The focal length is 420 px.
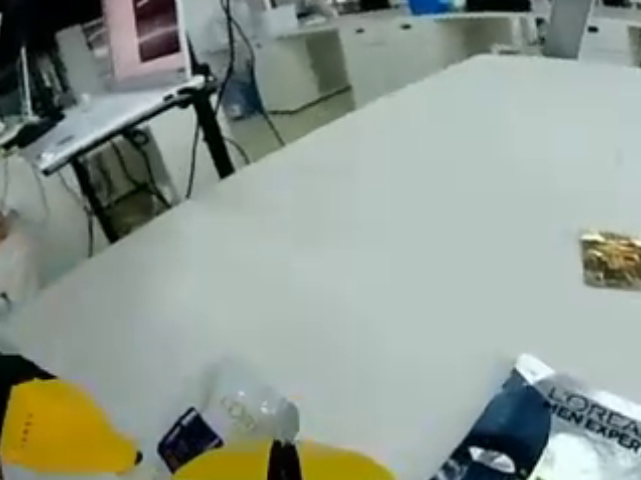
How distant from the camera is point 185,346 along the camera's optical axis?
0.290 meters

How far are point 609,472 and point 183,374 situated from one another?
26.0 centimetres

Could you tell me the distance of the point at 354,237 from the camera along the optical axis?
36.6 cm

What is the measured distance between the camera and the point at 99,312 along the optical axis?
14.01 inches

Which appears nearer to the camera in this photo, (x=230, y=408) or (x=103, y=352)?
(x=230, y=408)

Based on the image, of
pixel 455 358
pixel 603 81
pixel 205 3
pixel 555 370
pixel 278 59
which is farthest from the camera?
pixel 205 3

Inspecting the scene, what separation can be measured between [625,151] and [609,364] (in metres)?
0.326

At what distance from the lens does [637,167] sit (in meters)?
0.359

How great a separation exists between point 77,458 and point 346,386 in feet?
0.510

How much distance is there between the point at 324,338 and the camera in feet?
0.889

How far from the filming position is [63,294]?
40.2cm

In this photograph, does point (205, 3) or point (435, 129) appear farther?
point (205, 3)

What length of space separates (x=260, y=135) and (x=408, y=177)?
3.035 metres

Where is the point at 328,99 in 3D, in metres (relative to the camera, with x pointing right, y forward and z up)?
(0.086, 3.731, 1.278)

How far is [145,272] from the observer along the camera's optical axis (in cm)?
39.9

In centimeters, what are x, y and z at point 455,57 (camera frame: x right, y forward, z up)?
(84.7, 238.1, 113.1)

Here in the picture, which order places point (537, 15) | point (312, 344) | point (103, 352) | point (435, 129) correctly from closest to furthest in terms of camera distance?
point (312, 344)
point (103, 352)
point (435, 129)
point (537, 15)

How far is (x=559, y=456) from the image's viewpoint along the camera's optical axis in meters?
0.155

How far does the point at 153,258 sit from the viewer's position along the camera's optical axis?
421 mm

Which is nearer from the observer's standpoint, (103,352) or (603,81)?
(103,352)

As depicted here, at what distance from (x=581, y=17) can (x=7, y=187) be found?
2.557 meters

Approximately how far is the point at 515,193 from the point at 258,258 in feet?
0.808

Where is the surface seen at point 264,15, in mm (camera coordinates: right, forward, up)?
(-446, 3268, 1934)
